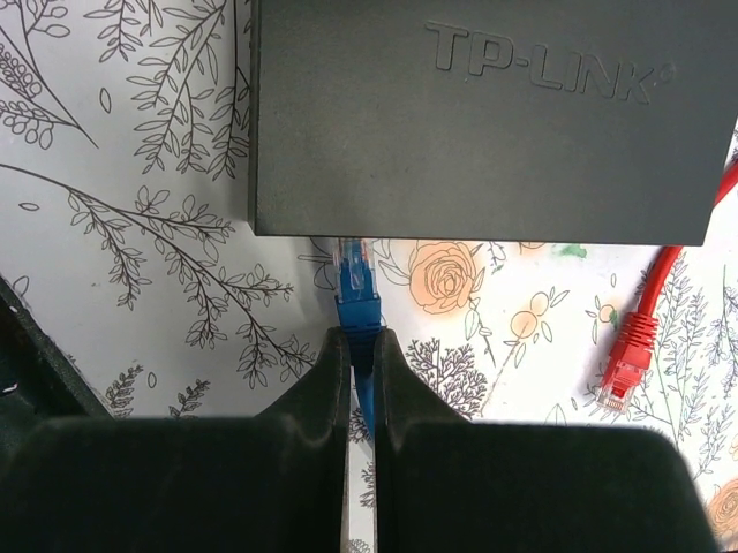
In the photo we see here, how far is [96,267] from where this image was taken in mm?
124

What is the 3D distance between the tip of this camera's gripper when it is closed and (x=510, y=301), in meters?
0.061

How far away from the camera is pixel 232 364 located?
144 millimetres

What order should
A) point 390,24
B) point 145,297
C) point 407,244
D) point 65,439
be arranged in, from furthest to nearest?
point 407,244, point 145,297, point 390,24, point 65,439

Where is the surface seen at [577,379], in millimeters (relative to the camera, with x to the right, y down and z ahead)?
(90, 43, 196)

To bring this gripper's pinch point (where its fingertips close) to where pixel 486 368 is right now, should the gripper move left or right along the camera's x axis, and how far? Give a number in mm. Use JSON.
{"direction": "right", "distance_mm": 47}

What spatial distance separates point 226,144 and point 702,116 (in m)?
0.149

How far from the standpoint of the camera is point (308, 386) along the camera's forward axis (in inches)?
3.75

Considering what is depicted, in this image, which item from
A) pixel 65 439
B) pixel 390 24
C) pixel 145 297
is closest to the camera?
pixel 65 439

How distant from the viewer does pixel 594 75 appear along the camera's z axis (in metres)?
0.129

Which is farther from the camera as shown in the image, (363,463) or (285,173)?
(363,463)

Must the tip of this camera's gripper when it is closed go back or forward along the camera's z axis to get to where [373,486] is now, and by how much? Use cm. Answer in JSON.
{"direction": "forward", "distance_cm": 2.6}

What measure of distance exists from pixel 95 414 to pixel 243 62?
11.1 cm

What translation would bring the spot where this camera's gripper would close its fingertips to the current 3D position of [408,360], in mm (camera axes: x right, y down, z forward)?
(16, 9, 16)

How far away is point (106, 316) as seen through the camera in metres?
0.128

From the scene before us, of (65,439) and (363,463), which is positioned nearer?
(65,439)

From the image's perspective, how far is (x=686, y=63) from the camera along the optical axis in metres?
0.137

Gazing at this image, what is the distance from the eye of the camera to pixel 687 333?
0.211 m

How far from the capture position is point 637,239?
5.93 inches

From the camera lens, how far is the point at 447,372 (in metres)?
0.172

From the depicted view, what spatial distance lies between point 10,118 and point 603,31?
157mm

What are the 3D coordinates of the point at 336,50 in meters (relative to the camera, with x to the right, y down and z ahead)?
(-0.008, -0.055, 0.108)

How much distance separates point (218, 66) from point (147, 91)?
0.065 ft

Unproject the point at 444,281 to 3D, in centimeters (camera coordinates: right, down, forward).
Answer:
(2.7, 0.0, 16.1)

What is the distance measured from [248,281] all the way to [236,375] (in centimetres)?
3.1

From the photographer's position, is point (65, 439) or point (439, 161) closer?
point (65, 439)

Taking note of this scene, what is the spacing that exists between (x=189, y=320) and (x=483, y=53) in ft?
0.367
